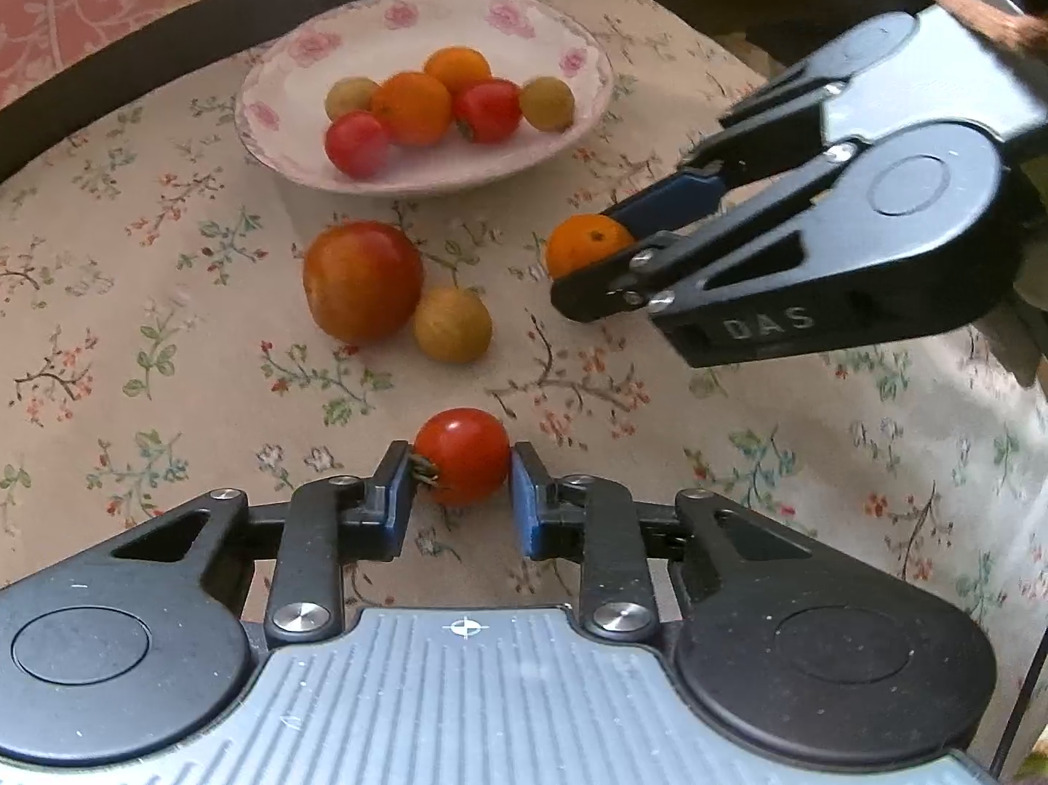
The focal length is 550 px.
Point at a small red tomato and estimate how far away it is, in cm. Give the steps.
Pixel: (463, 456)
Endpoints: (446, 410), (485, 499)
Size in pixels = √((485 − 446)² + (499 − 410)²) = 97 px
Actual size ≈ 2.8 cm
Distance = focal length × actual size ÷ size in pixels = 550 × 2.8 ÷ 97 = 15.9 cm
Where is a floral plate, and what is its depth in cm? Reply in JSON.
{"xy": [292, 59], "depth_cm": 26.7}
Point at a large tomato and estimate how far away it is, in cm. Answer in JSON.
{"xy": [363, 280], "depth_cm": 17.5}
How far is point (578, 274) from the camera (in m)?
0.176
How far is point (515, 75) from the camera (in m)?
0.271
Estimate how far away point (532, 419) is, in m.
0.183
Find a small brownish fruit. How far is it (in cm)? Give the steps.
Pixel: (452, 324)
Endpoints: (412, 325), (492, 325)
Size in pixels = 492 − 412 = 80 px
Actual size ≈ 2.8 cm
Distance = focal length × actual size ÷ size in pixels = 550 × 2.8 ÷ 80 = 19.2 cm
